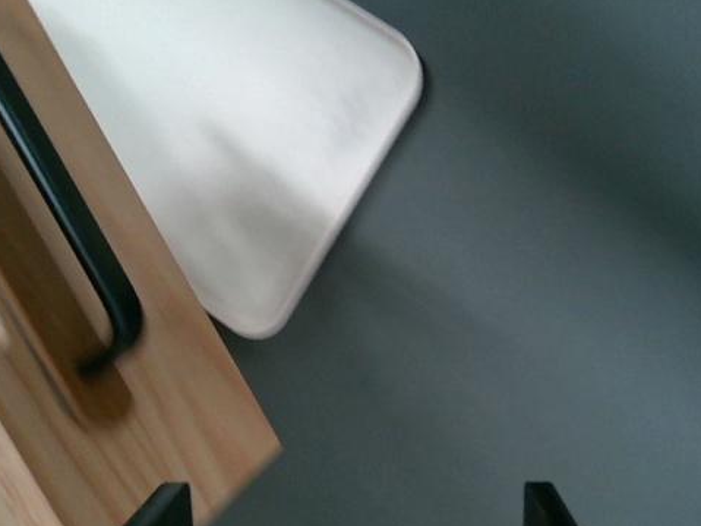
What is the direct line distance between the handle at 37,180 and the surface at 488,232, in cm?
30.5 centimeters.
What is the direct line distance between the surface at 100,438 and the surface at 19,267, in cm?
7.1 centimeters.
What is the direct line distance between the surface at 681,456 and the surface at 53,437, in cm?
41.8 centimeters.
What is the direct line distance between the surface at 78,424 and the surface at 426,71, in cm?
33.5 centimeters.
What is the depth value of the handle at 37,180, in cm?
21.4 centimeters.
